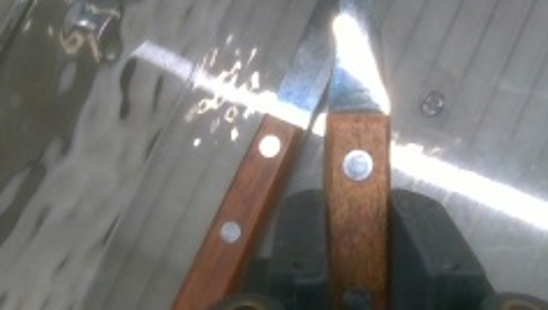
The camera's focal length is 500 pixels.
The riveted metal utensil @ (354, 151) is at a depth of 8.2 cm.
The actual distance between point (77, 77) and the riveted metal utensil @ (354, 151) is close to 7.4 cm.
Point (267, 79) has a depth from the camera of 16.5 cm.
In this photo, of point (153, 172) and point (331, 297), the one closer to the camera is point (331, 297).
